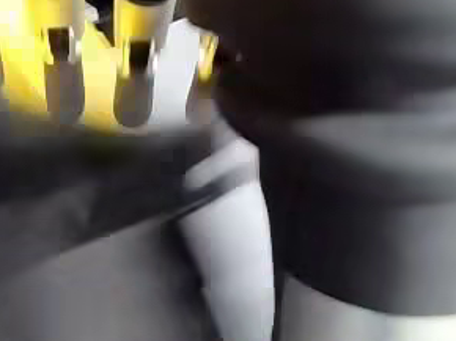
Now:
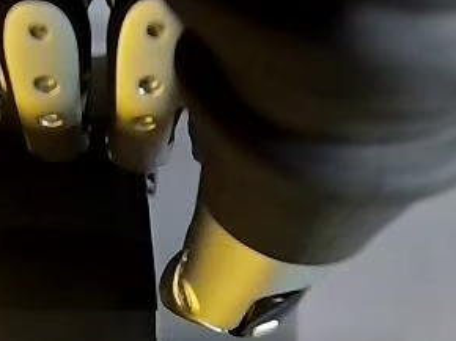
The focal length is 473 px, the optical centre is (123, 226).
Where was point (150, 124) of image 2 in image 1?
moved
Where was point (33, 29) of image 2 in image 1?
moved
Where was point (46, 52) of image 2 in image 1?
moved
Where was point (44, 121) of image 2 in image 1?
moved
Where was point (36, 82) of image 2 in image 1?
moved
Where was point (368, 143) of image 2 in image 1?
on the gripper
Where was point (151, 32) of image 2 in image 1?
moved
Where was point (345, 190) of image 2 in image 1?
on the gripper
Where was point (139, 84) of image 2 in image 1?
moved
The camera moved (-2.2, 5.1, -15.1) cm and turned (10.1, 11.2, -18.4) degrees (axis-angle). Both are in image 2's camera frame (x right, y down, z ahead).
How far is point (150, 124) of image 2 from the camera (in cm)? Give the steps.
Match in image 1: it moved, so can't triangulate
Depth by eye ~ 9.6 cm
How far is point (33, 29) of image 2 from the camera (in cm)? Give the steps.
Match in image 1: it moved, so can't triangulate
Depth by eye ~ 8.0 cm
